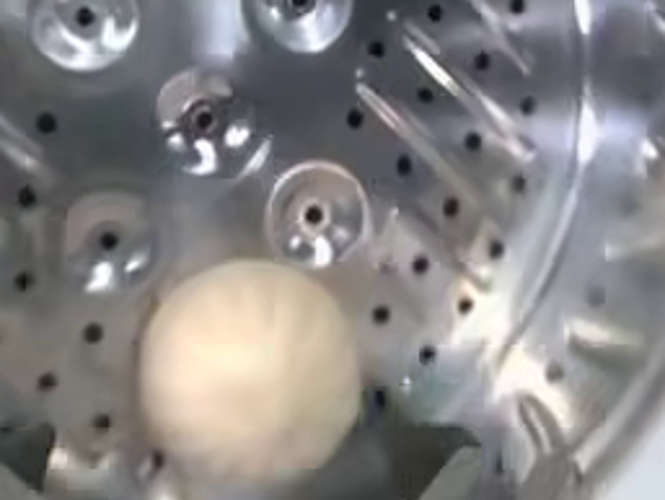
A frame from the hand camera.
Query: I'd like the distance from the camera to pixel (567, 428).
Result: Maybe 28.3 cm.
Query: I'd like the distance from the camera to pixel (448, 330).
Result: Maybe 32.3 cm.
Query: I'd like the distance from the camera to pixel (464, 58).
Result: Maybe 31.2 cm.
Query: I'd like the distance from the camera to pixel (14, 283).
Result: Maybe 27.1 cm.
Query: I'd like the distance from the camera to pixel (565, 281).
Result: Maybe 31.1 cm.
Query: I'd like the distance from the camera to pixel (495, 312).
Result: Maybe 32.4 cm.
